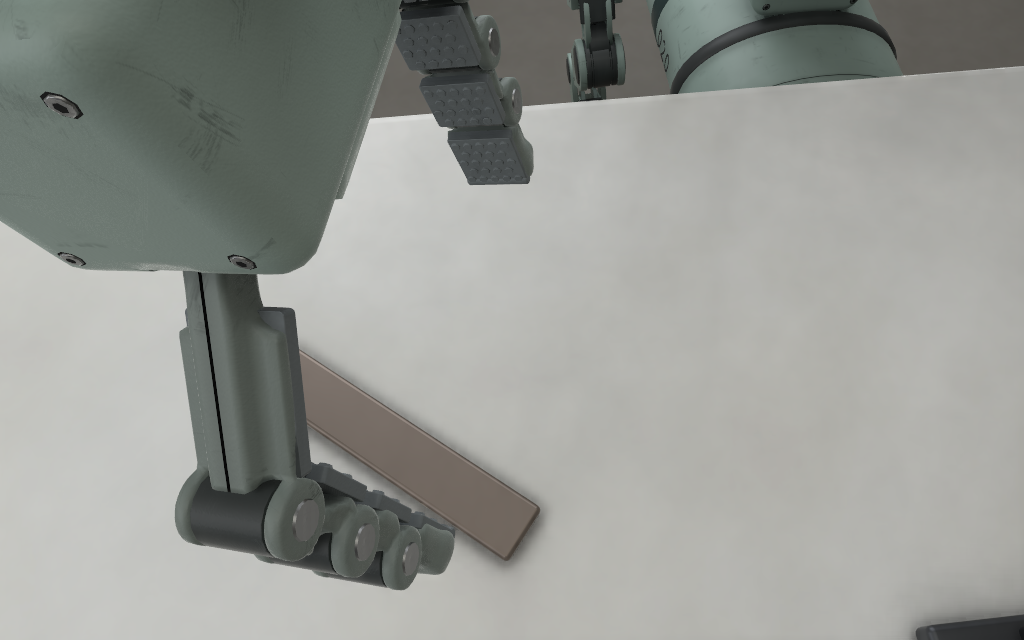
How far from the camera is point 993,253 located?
51.4 centimetres

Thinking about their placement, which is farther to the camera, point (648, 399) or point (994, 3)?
point (994, 3)

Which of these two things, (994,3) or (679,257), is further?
(994,3)

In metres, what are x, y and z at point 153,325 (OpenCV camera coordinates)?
(-0.234, 0.004, 0.491)

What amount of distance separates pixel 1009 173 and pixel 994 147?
0.080 feet

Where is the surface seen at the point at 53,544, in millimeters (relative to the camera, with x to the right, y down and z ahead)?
(-260, 127, 427)

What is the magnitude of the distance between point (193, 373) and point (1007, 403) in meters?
0.490

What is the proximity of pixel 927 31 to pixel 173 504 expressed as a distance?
72.24 inches

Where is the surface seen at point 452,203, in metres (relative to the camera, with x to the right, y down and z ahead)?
(-0.042, -0.083, 0.535)

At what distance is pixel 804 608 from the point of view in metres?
0.410

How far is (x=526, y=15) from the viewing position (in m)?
1.705

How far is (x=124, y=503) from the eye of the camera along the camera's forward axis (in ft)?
1.434

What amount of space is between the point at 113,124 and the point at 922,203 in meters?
0.564

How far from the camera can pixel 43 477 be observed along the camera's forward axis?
1.458 feet

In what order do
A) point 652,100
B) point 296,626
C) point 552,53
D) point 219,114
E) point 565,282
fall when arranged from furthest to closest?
1. point 552,53
2. point 652,100
3. point 565,282
4. point 296,626
5. point 219,114

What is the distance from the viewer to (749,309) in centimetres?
49.5

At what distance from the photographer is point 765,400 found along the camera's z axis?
18.32 inches

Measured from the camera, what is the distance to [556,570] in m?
0.419

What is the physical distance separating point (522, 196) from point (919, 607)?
1.148 ft

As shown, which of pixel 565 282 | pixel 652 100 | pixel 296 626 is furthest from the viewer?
pixel 652 100

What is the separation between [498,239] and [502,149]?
0.279 metres

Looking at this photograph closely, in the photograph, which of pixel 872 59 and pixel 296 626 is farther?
pixel 872 59

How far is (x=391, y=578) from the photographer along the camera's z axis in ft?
0.570
